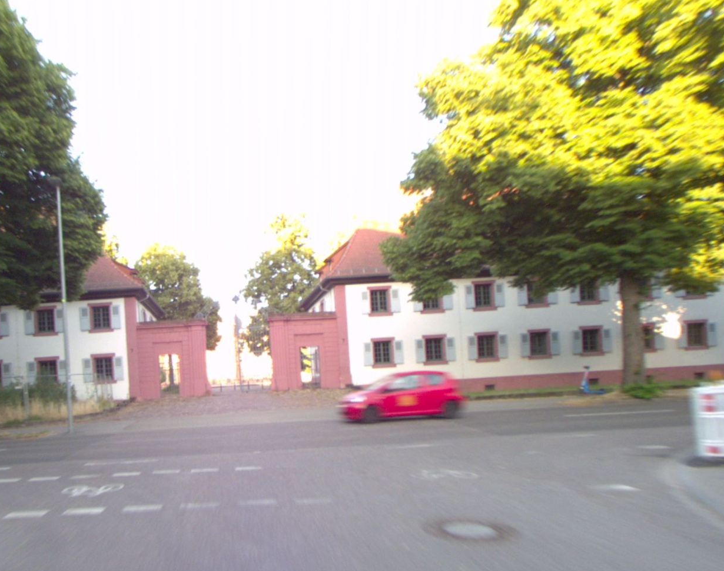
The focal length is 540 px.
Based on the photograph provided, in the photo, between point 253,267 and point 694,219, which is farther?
point 253,267

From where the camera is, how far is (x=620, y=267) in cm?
2108

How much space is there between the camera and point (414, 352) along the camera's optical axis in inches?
1275

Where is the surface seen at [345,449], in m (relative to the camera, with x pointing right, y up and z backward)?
(-0.35, -3.58, -11.66)

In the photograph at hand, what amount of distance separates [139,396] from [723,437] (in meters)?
26.2

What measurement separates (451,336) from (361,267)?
21.5 feet

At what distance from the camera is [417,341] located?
32.4m

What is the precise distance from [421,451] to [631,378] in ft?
41.0

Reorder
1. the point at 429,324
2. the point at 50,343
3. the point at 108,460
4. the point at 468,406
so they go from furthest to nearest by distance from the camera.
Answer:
the point at 429,324 > the point at 50,343 > the point at 468,406 > the point at 108,460

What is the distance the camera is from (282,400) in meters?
26.5

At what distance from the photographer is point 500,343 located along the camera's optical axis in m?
33.7

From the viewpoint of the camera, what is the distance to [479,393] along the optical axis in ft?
52.9

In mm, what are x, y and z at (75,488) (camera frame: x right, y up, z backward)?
(-4566, -3194, -7495)

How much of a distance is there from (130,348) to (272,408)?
1089 cm

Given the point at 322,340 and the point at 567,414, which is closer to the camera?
the point at 567,414

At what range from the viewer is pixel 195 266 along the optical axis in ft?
154

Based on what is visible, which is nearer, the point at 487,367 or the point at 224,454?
the point at 224,454

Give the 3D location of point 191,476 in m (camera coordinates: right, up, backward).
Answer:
(-2.92, -3.26, -8.55)

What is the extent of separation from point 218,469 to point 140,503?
274 cm

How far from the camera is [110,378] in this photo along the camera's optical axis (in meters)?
27.7

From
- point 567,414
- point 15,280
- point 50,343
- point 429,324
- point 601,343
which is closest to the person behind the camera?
point 567,414

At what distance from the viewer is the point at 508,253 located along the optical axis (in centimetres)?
2175

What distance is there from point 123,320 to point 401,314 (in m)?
16.0
